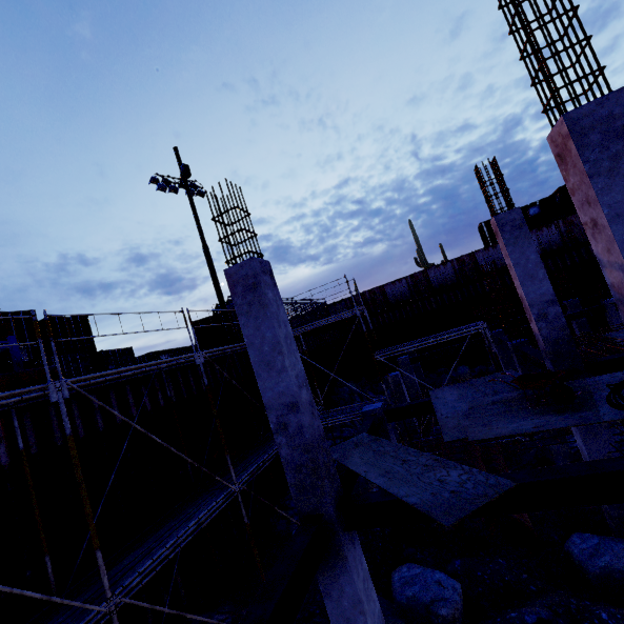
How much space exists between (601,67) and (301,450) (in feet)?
20.3

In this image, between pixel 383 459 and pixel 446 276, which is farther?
pixel 446 276

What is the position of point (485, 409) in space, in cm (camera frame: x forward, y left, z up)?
(710, -361, -204)

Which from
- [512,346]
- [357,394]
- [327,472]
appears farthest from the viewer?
[357,394]

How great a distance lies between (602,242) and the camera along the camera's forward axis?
13.7ft

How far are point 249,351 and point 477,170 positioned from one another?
25.5 ft

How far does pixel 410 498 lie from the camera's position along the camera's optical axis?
4.77 metres

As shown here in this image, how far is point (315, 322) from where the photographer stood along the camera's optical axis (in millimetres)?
13796

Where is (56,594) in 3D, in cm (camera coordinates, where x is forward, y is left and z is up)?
(631, 488, -538)

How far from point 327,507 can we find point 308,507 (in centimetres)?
32

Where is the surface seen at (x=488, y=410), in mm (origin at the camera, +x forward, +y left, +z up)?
(6986, -3613, -2031)

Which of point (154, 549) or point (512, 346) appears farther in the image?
point (512, 346)

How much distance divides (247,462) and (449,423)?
7194mm

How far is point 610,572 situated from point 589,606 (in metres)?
1.51

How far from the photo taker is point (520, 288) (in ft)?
28.6

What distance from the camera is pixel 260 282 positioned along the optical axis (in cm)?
544

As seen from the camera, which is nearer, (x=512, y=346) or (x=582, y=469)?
(x=582, y=469)

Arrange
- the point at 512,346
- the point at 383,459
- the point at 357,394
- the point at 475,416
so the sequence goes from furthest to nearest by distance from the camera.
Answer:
the point at 357,394 → the point at 512,346 → the point at 475,416 → the point at 383,459

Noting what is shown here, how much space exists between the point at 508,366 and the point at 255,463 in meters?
13.8

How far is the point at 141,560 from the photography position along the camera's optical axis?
698 centimetres

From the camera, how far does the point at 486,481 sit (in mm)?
4603

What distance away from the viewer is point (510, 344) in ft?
42.9

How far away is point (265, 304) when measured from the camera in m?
5.42
